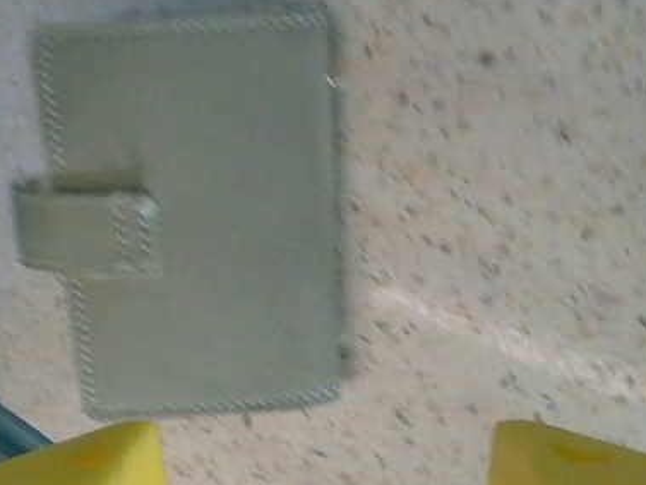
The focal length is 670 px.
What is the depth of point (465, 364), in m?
0.170
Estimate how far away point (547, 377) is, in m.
0.159
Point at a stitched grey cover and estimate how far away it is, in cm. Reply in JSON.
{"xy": [189, 127], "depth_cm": 16.5}
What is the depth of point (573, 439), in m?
0.081
